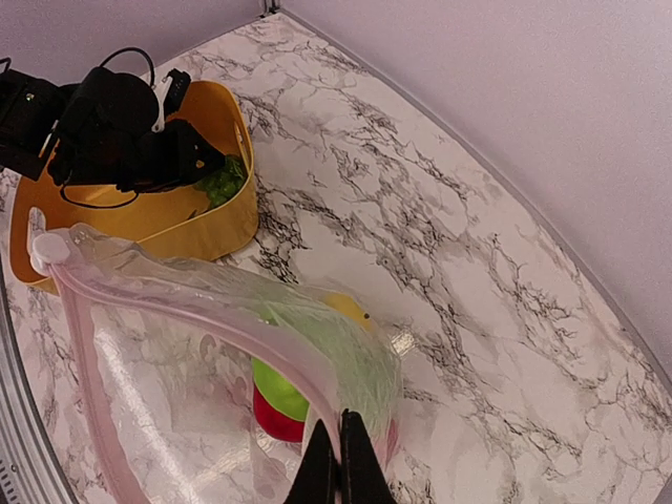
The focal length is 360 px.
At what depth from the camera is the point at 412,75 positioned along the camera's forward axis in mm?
534

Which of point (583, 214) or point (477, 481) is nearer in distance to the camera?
point (477, 481)

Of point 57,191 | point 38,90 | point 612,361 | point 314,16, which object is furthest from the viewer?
point 314,16

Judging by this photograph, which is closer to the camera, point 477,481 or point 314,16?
point 477,481

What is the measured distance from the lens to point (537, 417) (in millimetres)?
338

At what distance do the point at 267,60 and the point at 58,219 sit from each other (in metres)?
0.444

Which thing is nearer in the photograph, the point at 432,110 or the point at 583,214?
the point at 583,214

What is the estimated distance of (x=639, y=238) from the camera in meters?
0.327

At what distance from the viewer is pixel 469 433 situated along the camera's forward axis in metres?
0.336

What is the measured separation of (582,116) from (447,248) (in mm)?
234

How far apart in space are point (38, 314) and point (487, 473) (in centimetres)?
60.5

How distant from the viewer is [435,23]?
0.428 meters

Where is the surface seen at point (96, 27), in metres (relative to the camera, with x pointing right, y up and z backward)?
(-0.446, 0.427, -0.509)

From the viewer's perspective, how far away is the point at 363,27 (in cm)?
55.2

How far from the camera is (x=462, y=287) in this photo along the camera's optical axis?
1.338 feet

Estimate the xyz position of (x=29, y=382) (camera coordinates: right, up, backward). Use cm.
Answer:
(-40.1, -18.0, -35.0)

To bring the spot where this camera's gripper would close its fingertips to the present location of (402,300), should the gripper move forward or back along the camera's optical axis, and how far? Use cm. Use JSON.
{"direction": "forward", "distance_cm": 30.8}

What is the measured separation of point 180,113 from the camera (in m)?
0.423

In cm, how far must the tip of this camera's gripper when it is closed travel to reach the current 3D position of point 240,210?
29.4

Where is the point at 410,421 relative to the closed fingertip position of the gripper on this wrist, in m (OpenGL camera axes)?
(0.086, -0.129, -0.251)

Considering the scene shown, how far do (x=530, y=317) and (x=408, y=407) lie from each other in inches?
7.33

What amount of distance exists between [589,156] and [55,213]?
698 millimetres

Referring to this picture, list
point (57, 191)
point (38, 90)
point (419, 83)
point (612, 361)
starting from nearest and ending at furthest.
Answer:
1. point (38, 90)
2. point (612, 361)
3. point (57, 191)
4. point (419, 83)

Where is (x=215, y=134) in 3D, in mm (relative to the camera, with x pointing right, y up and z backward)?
(-151, 155, -460)

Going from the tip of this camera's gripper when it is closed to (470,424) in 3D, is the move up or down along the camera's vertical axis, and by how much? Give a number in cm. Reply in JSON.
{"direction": "down", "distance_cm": 13.8}

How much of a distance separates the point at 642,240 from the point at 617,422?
0.233 m

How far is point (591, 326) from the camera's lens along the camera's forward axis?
0.380 meters
